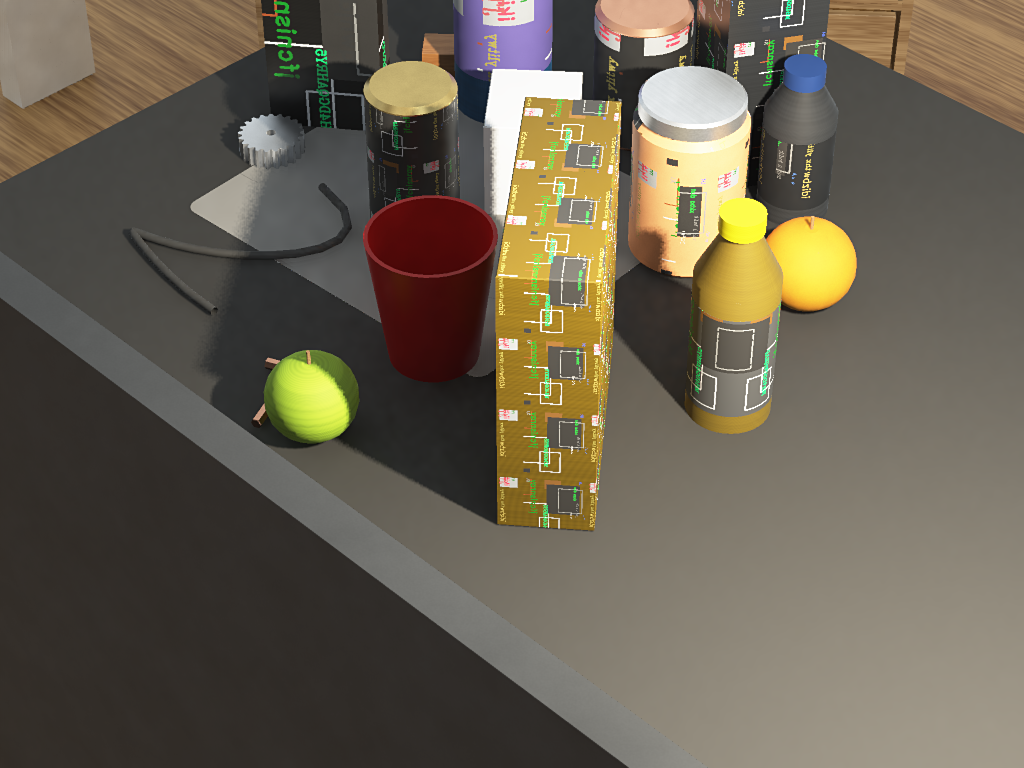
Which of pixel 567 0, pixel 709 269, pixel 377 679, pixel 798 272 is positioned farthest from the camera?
pixel 567 0

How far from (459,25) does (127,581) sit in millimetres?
765

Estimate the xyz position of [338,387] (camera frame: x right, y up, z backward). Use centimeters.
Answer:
(-11.2, -0.2, -146.5)

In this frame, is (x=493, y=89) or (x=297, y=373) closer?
(x=297, y=373)

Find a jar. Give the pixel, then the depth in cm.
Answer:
(685, 164), 155.4 cm

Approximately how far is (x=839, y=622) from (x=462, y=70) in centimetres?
58.9

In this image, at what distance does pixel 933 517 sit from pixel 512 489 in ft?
0.882

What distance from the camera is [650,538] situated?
1.430 metres

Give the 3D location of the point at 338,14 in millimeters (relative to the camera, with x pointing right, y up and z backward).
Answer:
(-129, 275, -1696)

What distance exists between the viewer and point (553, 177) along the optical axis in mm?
1378

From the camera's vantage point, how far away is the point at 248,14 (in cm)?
335.8

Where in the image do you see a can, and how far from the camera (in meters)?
(411, 133), 1.582 meters

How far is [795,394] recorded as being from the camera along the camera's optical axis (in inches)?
60.32

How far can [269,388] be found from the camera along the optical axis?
1.472 meters

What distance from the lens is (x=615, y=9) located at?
1.690 m

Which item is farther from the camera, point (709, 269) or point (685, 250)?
point (685, 250)

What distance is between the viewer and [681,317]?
5.228ft

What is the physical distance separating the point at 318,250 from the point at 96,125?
62.34 inches

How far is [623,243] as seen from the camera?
65.20 inches
